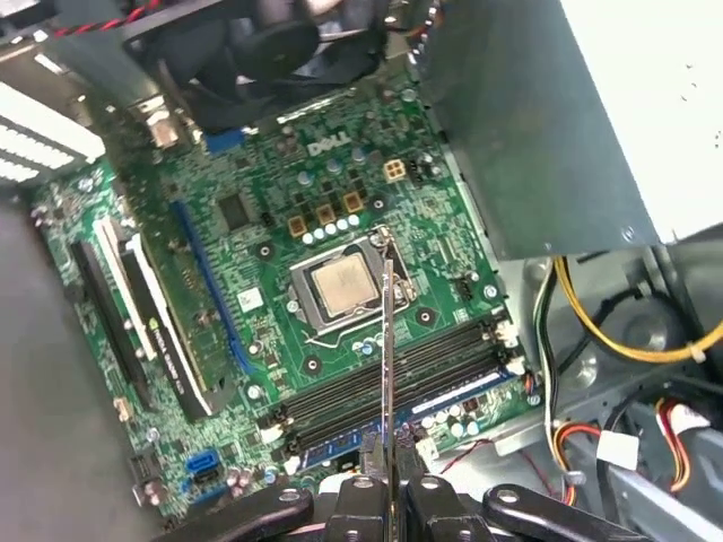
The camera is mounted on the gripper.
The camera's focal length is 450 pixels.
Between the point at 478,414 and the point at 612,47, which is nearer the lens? The point at 612,47.
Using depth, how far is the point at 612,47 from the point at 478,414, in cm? 20.9 cm.
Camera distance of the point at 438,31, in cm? 23.2 cm.
